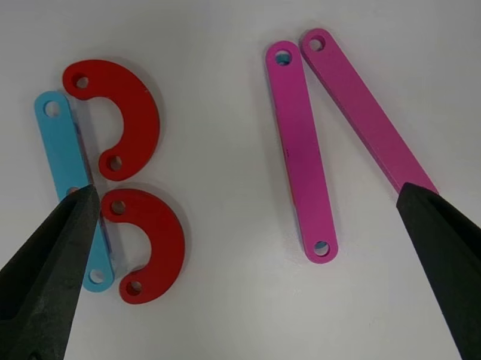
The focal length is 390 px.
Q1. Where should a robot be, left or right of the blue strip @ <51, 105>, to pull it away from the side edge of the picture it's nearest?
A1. right

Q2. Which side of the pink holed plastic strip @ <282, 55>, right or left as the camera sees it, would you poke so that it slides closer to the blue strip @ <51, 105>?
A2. right

